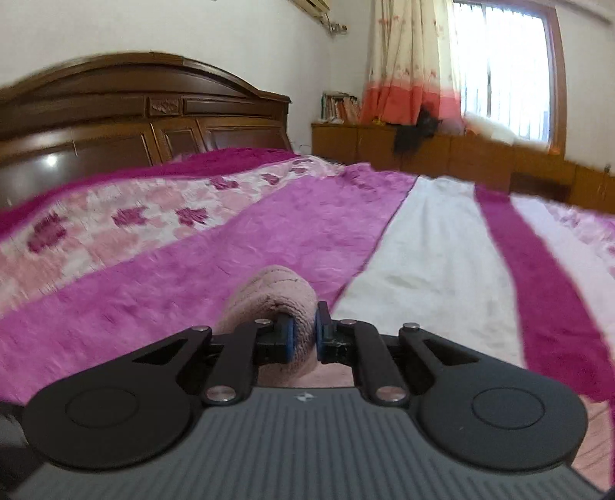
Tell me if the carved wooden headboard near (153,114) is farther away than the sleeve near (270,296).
yes

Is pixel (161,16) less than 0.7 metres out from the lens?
no

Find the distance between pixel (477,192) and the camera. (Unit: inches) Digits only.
41

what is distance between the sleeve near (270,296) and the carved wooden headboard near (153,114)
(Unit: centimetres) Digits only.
119

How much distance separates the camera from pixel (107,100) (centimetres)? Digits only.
77

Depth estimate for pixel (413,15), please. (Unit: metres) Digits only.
1.80

